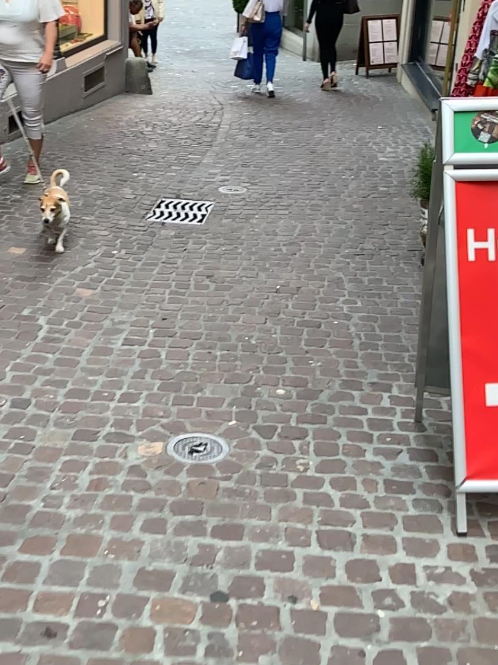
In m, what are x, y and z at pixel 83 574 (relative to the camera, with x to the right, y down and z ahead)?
(-0.43, 0.62, 2.49)

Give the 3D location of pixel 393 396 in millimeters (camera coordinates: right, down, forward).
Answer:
(528, 230, 3539)

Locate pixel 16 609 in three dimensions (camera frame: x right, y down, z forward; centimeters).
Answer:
(-56, 67, 234)

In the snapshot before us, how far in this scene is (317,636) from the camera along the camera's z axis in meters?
2.29

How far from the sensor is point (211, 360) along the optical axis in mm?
3811

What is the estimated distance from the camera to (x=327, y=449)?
3148mm

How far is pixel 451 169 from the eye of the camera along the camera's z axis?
2662 mm

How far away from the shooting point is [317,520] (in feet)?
9.02

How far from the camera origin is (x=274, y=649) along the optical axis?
2242mm

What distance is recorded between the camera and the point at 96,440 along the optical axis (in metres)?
3.15

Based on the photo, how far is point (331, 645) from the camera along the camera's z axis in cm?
226

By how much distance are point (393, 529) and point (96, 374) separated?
141 cm

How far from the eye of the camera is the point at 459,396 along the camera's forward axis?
8.86ft
